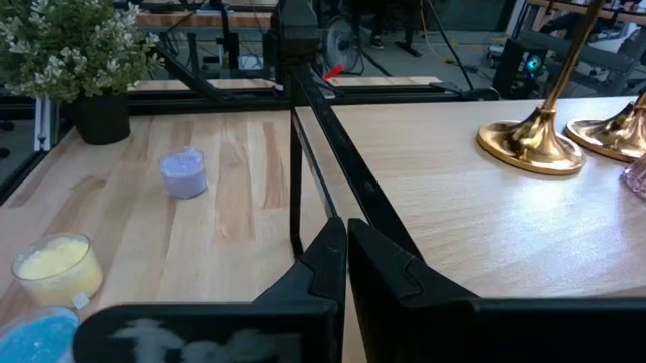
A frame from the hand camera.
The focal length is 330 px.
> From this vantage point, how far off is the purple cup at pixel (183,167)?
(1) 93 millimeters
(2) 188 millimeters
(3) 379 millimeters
3
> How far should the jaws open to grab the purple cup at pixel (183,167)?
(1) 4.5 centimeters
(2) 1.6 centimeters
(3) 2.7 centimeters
1
